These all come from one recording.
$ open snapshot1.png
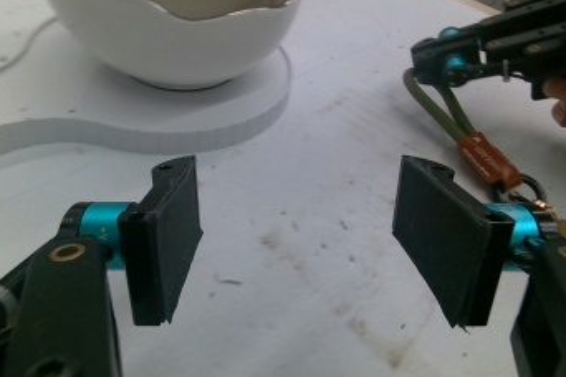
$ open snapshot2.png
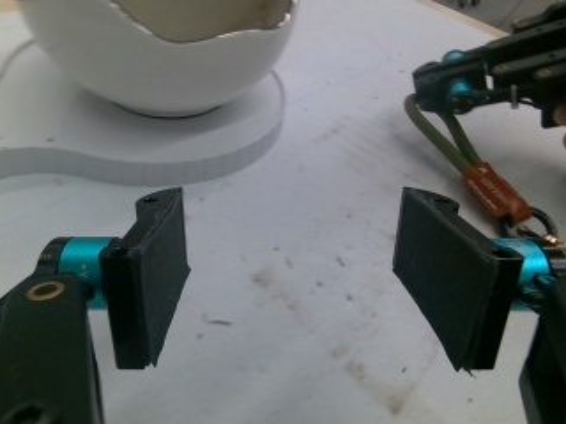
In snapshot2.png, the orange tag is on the right.
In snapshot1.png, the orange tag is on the right.
